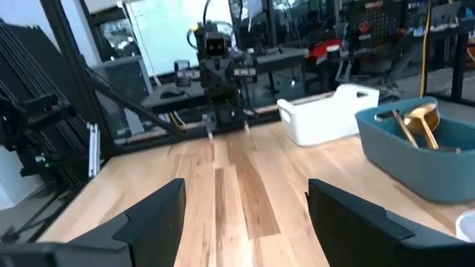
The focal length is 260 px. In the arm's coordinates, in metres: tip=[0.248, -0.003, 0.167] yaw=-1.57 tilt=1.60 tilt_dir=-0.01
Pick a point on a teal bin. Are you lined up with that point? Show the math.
Teal bin: at (435, 172)
Going straight down, the gripper lands: below the picture
Offset right in the picture ~ 0.217 m
Offset up in the picture ~ 0.176 m
Picture right, in the arm's axes = (cos(yaw), sin(yaw)) = (cos(-1.57), sin(-1.57)) = (0.001, -1.000)
Picture up, in the arm's axes = (-sin(yaw), cos(yaw)) = (1.000, 0.001)
Move = offset right * picture right + offset up * picture up = 0.217 * (0.001, -1.000) + 0.176 * (1.000, 0.001) = (0.176, -0.217) m
New position = tip + move = (0.248, -0.003) + (0.176, -0.217) = (0.424, -0.220) m
Length of the move = sqrt(0.176**2 + (-0.217)**2) = 0.279 m
Lined up (within 0.02 m)? 0.279 >= 0.02, so no
